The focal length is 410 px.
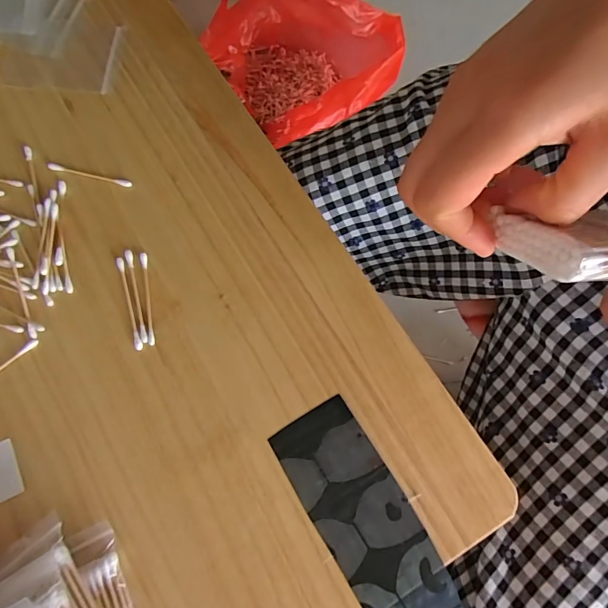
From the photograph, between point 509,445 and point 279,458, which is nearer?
point 279,458

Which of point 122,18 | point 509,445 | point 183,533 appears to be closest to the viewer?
point 183,533

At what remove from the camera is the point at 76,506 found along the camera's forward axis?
0.274 m

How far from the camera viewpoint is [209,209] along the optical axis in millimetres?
326

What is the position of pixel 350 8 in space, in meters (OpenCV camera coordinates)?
(0.087, -0.555, 0.769)

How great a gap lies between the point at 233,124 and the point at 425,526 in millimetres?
338

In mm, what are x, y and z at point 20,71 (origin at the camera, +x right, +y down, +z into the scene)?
(-250, -206, 362)

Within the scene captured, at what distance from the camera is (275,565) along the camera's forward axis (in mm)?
270

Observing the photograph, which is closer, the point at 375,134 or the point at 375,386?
the point at 375,386

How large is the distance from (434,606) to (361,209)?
0.290 meters

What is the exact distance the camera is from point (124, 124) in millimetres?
346

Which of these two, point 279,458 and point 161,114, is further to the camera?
point 161,114

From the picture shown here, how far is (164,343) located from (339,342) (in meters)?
0.128

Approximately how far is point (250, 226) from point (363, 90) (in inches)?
23.93

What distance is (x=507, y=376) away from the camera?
336mm

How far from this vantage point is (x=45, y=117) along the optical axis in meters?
0.348

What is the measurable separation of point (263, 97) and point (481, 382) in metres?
0.836

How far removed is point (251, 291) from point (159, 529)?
0.570ft

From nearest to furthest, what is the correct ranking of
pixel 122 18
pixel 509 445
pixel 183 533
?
1. pixel 183 533
2. pixel 509 445
3. pixel 122 18

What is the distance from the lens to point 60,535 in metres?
0.251

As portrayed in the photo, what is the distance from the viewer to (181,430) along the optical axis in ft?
0.942

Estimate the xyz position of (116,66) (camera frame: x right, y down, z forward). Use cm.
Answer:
(-16.6, -20.9, 36.1)

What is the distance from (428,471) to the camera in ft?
0.912
